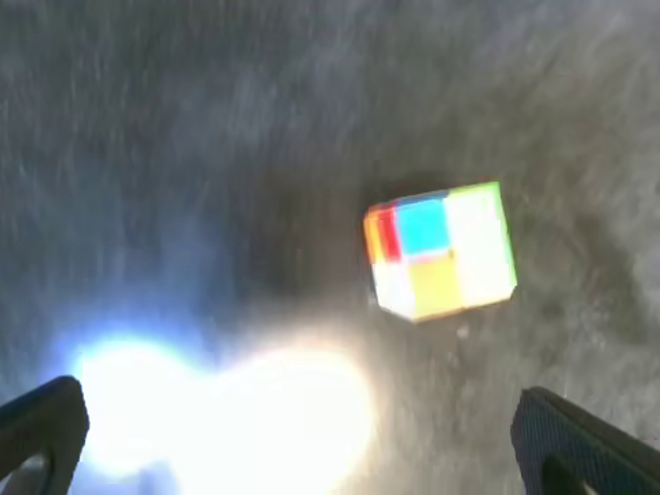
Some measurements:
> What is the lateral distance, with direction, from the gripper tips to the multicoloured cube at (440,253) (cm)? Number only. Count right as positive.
6.1
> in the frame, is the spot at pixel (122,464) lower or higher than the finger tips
lower
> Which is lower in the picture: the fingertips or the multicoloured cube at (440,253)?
the fingertips
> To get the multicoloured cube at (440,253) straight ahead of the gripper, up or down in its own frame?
down
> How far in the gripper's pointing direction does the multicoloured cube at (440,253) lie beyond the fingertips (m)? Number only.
0.107
